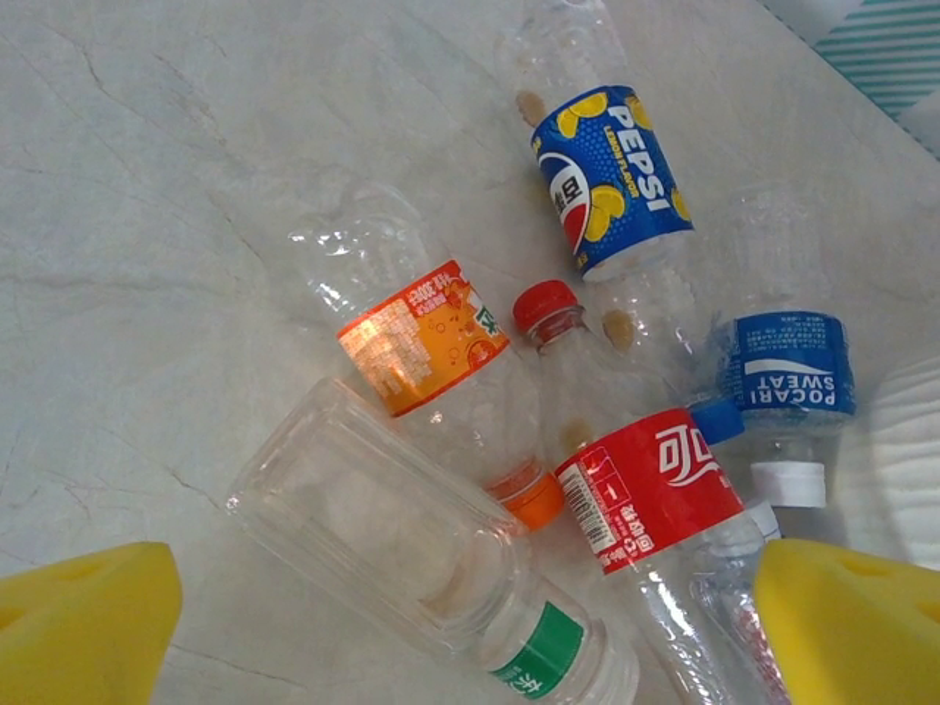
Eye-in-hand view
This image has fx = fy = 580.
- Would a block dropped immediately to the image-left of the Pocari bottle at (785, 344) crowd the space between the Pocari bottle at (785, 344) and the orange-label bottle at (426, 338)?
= yes
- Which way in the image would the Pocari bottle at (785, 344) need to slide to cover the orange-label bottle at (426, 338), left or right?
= left
